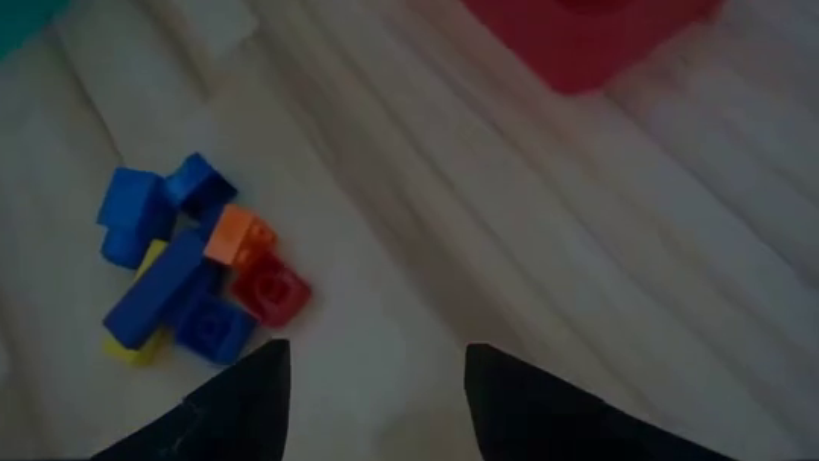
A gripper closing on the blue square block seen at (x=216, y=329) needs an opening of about 3.6 centimetres.
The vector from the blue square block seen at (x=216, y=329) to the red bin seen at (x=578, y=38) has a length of 22.5 centimetres.
